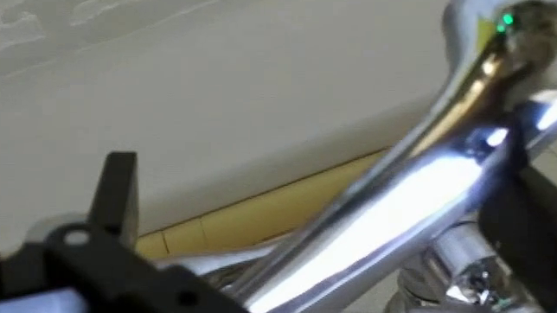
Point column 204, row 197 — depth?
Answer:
40.3 cm
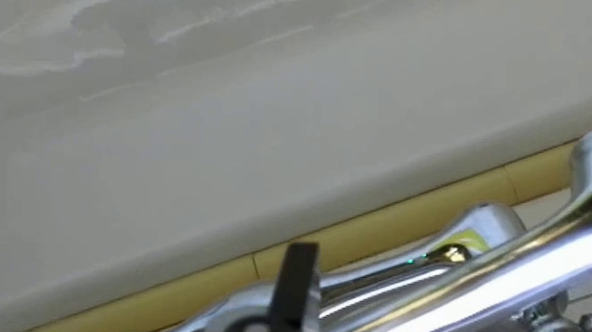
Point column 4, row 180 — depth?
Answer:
51.5 cm
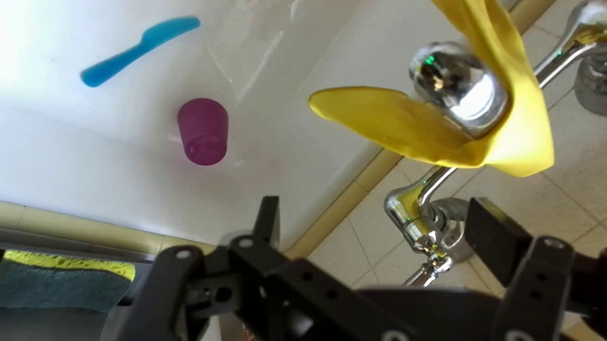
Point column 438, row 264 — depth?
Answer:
28.4 cm
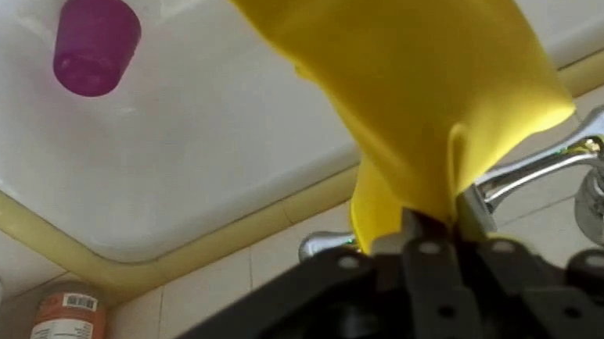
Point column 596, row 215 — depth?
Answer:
39.9 cm
